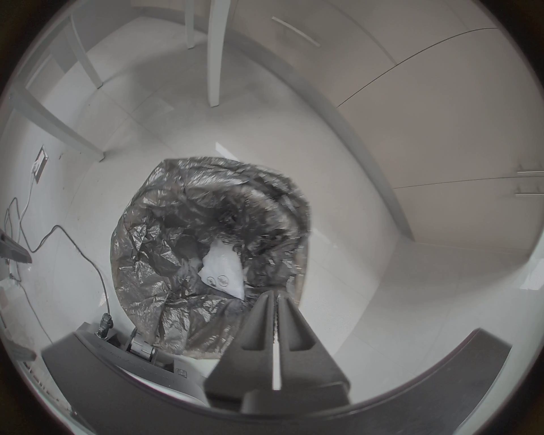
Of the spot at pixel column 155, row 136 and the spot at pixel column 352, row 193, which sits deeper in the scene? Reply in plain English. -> The spot at pixel column 352, row 193 is the farther one.
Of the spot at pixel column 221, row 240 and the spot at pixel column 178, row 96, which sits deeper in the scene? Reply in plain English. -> The spot at pixel column 178, row 96 is the farther one.
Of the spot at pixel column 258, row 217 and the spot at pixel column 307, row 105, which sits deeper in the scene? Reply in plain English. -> The spot at pixel column 307, row 105 is the farther one.
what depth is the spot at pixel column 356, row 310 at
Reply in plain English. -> Its depth is about 582 millimetres.
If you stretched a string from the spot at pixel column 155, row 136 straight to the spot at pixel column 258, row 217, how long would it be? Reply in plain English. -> I get 404 millimetres.
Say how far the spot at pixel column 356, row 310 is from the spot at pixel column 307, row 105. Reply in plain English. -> 924 millimetres
